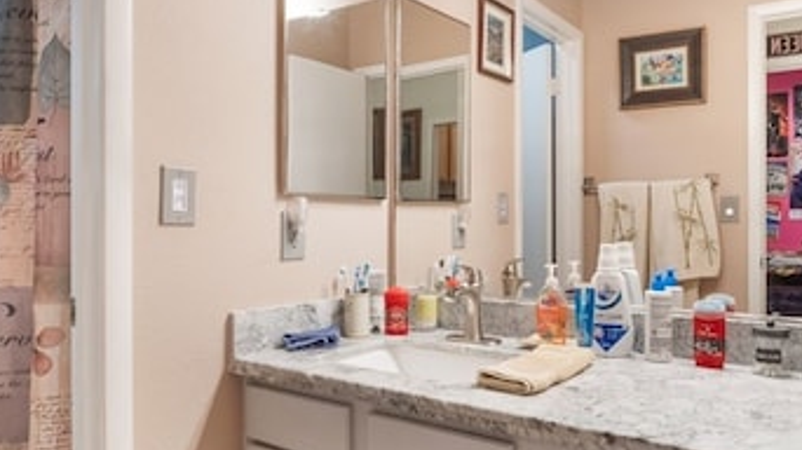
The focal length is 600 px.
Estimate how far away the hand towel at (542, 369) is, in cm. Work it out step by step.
Endpoints: (488, 389), (588, 348)
Real size ~ 22.2 cm
Size in pixels = sqrt((588 - 488)**2 + (389 - 348)**2) = 108 px
Depth = focal length * real size / size in pixels = 600 * 22.2 / 108 = 123.3 cm
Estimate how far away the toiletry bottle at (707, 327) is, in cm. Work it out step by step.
Endpoints: (710, 295), (707, 369)
Real size ~ 16.4 cm
Size in pixels = sqrt((710 - 707)**2 + (369 - 295)**2) = 74 px
Depth = focal length * real size / size in pixels = 600 * 16.4 / 74 = 133.0 cm
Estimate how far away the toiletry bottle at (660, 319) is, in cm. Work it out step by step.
Endpoints: (663, 270), (661, 358)
Real size ~ 20.5 cm
Size in pixels = sqrt((663 - 661)**2 + (358 - 270)**2) = 88 px
Depth = focal length * real size / size in pixels = 600 * 20.5 / 88 = 139.8 cm
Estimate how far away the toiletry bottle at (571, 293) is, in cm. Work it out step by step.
Endpoints: (575, 258), (579, 343)
Real size ~ 22.7 cm
Size in pixels = sqrt((579 - 575)**2 + (343 - 258)**2) = 85 px
Depth = focal length * real size / size in pixels = 600 * 22.7 / 85 = 160.2 cm
